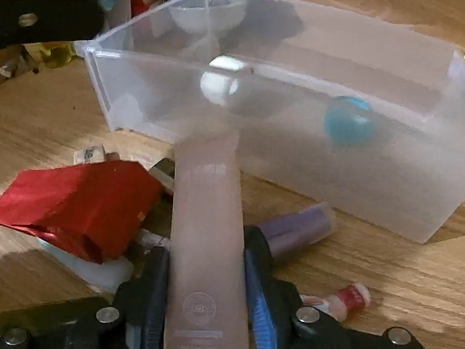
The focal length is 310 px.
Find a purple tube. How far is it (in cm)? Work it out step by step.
Location: (301, 231)
Opposite edges: (292, 212), (308, 246)
Apparent span = sqrt((308 - 292)**2 + (246 - 212)**2) = 38 px
Real span ~ 1.9 cm
Depth = focal length * real span / apparent span = 310 * 1.9 / 38 = 15.5 cm
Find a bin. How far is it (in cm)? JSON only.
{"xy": [457, 199], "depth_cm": 11.6}
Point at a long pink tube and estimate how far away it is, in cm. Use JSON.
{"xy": [204, 209], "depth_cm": 12.8}
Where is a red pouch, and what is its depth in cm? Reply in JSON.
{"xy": [75, 204], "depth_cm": 14.8}
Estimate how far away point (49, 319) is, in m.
0.11
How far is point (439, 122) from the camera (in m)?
0.20
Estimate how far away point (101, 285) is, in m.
0.15
